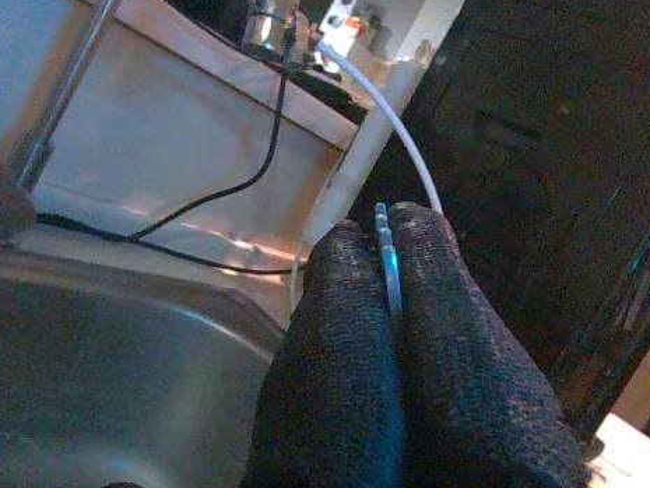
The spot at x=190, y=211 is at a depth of 60 centimetres.
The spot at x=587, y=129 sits 47 centimetres from the camera.
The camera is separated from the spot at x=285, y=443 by 6 centimetres.
